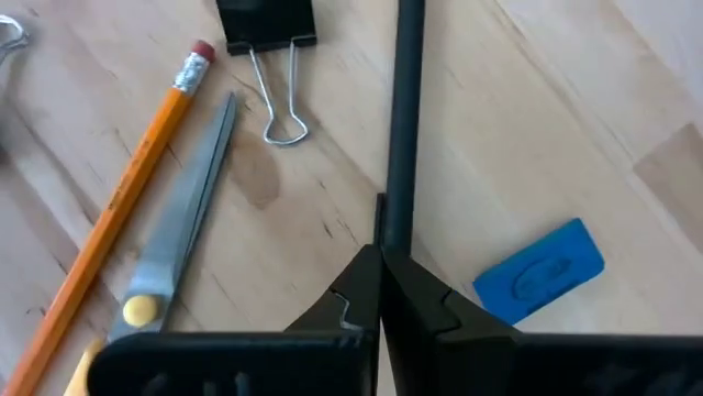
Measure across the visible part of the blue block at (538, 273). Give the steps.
Real size: about 2.1 cm
Opposite edges: (523, 248), (553, 299)
Size in pixels = sqrt((553 - 523)^2 + (299 - 248)^2) = 59 px
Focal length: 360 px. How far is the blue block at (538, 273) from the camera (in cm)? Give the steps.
Depth = focal length * real size / size in pixels = 360 * 2.1 / 59 = 12.8 cm
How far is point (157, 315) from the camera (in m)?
0.12
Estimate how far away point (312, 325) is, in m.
0.06
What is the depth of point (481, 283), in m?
0.12
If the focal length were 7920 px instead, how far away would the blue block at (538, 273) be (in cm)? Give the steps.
Depth = focal length * real size / size in pixels = 7920 * 2.1 / 59 = 281.9 cm
